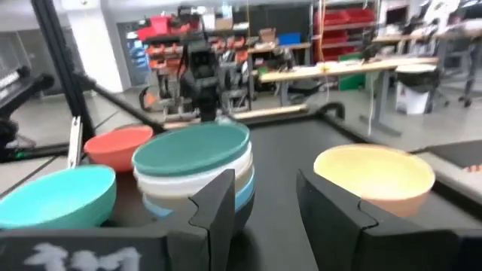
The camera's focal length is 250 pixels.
which way to slide the blue bowl seen at (x=158, y=211) so it lines up with the gripper, left or right in the photo?
right

For lining up with the peach-orange bowl seen at (x=384, y=174), which lateral direction is correct for the gripper?
right

The peach-orange bowl seen at (x=384, y=174) is staying where it is; to get the blue bowl seen at (x=158, y=211) there, must it go farther from the camera or closer to it?
farther

In this image, which way should the gripper move vertically to get closer to the blue bowl seen at (x=158, y=211)? Answer up or down.
down

